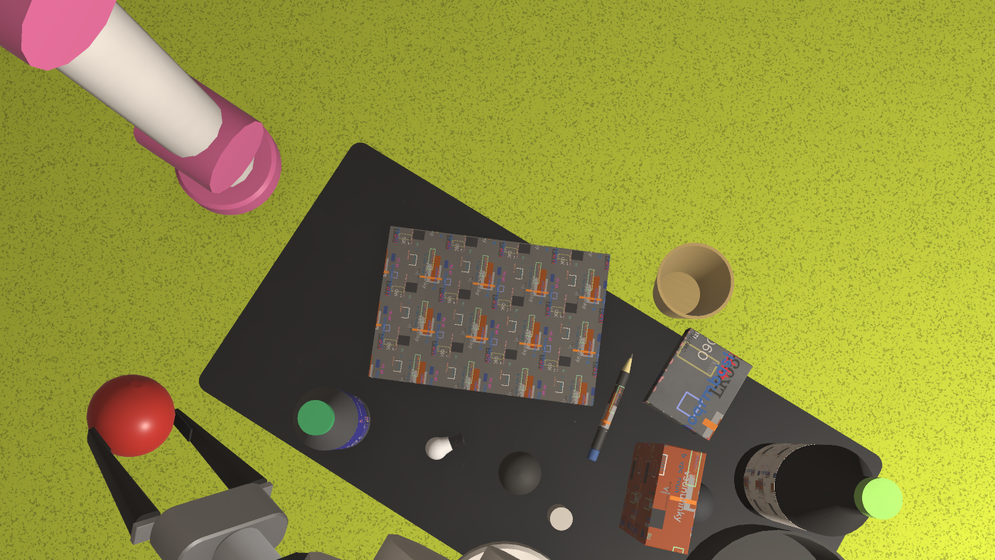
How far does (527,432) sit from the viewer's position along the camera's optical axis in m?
1.07

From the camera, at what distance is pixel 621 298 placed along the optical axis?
109.2 centimetres

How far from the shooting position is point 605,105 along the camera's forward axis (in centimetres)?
112.2

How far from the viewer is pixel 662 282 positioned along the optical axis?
1091mm

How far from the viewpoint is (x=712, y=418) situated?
104.6 centimetres

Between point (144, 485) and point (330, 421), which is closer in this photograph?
point (330, 421)

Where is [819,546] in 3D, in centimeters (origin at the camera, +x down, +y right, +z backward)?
(24.9, 30.1, -97.6)

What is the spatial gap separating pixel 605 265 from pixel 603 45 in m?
0.24

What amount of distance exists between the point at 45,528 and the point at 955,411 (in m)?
0.94

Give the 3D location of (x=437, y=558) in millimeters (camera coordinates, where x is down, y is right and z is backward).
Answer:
(181, -39, -677)

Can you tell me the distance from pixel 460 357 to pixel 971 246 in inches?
21.76

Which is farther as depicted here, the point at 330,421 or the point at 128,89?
the point at 330,421

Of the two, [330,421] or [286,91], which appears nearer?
[330,421]

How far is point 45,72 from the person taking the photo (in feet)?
3.67

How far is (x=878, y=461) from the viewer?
1.07 meters

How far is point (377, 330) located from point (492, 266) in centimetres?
13.5

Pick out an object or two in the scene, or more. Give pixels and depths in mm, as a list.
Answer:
- cylinder (559, 517): 1009 mm

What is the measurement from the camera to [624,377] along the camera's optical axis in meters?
1.07
